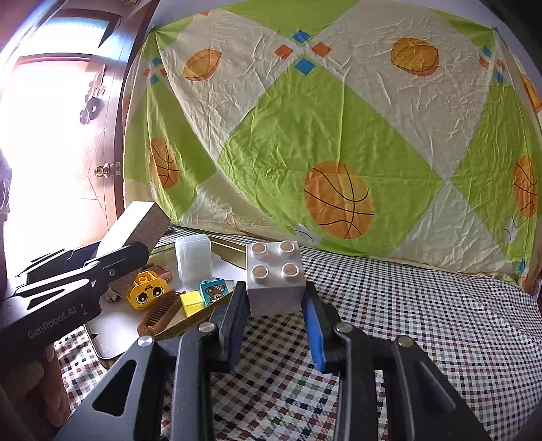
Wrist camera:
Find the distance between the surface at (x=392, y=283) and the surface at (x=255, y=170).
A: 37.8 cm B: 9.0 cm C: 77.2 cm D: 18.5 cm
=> A
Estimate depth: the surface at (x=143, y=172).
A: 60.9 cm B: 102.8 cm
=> A
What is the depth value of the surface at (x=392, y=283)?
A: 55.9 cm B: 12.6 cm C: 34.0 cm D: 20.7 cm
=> C
